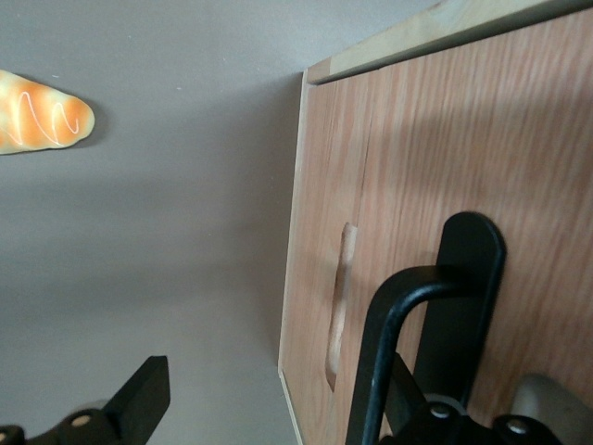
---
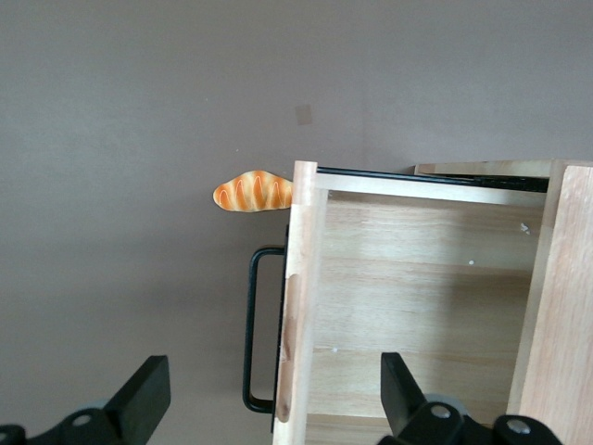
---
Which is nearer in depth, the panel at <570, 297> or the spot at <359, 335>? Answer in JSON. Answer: {"estimate": "panel at <570, 297>"}
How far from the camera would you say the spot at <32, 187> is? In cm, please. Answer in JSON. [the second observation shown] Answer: {"estimate_cm": 56.8}
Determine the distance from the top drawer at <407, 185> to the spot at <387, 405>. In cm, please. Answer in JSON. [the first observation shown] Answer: {"estimate_cm": 9.3}
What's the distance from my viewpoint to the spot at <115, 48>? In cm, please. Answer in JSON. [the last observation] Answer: {"estimate_cm": 53.8}
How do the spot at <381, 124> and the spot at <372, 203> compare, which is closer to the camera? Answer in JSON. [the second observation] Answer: {"estimate": "spot at <372, 203>"}
